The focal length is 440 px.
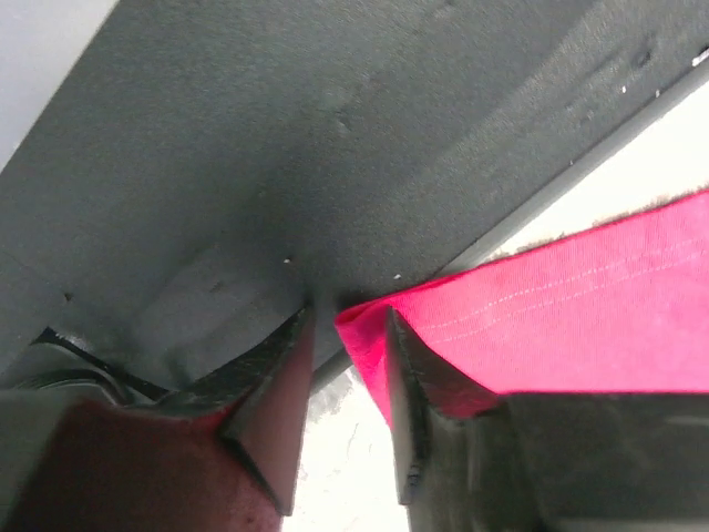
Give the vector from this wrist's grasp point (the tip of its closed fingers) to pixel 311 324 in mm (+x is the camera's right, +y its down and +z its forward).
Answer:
(-11, 1, -7)

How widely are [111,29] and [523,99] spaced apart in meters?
0.109

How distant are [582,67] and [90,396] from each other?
0.189m

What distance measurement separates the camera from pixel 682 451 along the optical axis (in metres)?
0.031

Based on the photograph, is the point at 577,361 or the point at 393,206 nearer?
the point at 393,206

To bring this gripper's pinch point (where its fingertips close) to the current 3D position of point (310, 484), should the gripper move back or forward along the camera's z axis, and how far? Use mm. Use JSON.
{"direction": "forward", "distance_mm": 45}

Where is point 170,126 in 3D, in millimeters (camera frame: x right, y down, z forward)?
(-53, -38, 119)

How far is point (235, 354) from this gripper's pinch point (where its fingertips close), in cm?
4.4

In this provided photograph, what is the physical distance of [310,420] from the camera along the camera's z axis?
176 millimetres

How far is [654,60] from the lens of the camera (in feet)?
0.386

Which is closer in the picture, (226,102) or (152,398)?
(152,398)

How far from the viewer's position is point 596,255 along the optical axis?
0.479ft

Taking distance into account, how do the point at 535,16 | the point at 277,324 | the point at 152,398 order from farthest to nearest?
the point at 277,324 → the point at 535,16 → the point at 152,398

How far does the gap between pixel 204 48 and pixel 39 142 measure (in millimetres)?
54

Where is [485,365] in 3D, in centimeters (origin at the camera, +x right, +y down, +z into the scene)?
(4.7, 3.9, 16.6)

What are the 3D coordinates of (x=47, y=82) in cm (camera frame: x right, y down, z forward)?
(-8.3, -4.7, 11.3)

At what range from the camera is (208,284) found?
0.468 ft

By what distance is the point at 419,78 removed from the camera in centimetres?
11.6

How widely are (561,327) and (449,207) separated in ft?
0.220

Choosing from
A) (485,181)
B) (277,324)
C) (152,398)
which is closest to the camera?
(152,398)

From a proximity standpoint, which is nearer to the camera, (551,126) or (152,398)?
(152,398)

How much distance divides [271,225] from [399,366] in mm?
62

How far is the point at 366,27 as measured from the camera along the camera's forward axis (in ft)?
0.362

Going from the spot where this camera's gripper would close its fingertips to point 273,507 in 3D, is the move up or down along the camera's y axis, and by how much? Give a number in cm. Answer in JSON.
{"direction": "down", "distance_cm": 3.0}

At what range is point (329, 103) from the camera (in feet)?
0.389

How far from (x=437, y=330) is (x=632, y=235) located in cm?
7.2

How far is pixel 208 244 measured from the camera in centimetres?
13.6
